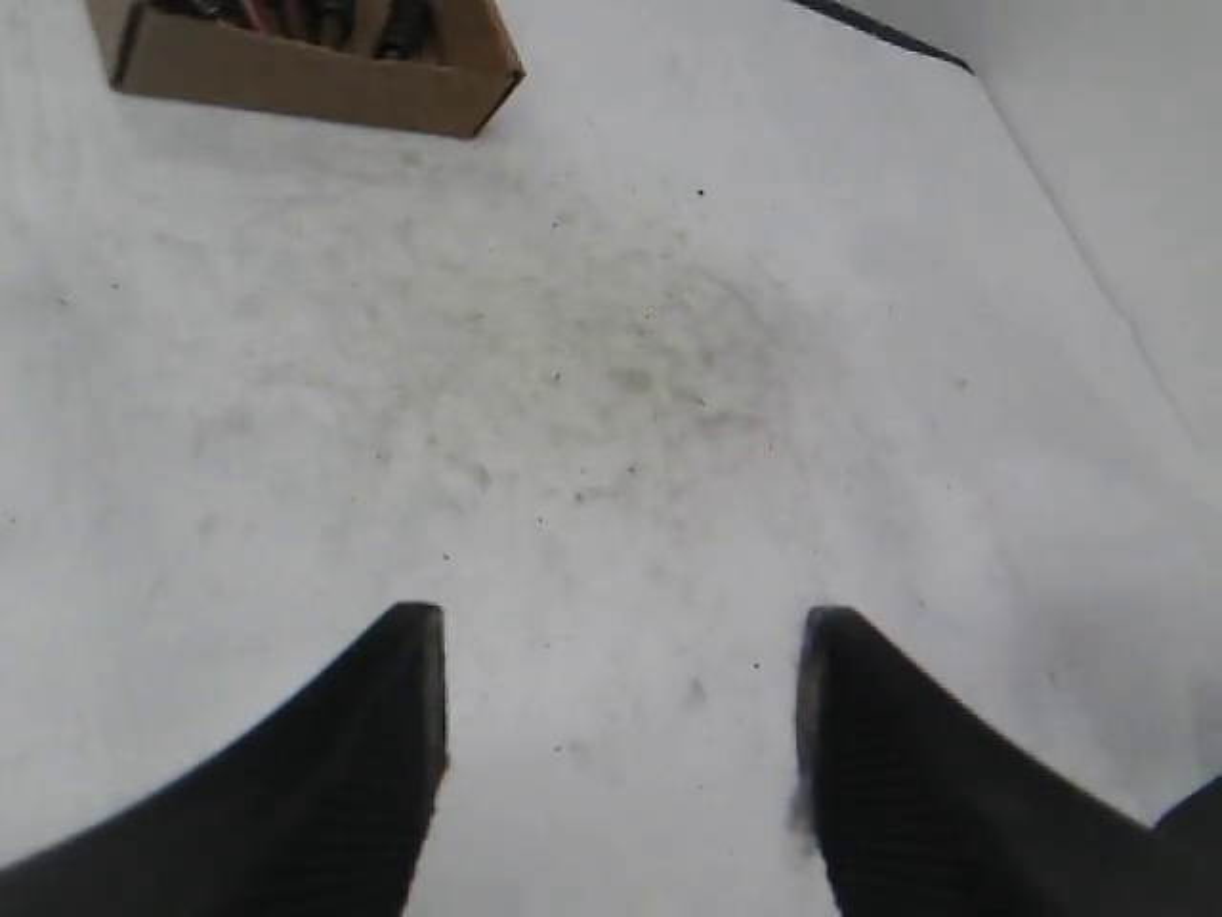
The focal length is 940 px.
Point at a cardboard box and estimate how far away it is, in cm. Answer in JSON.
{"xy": [163, 56], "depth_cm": 31.4}
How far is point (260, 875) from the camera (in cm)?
6.2
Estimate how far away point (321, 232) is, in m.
0.341
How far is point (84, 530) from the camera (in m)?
0.244
